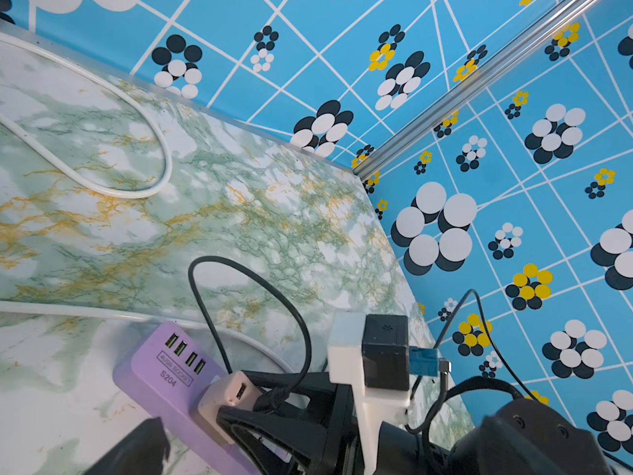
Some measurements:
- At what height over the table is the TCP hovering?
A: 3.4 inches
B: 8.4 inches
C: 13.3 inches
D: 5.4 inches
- B
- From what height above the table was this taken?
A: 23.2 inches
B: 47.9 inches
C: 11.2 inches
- C
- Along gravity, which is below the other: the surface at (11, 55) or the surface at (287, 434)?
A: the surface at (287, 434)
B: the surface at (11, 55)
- B
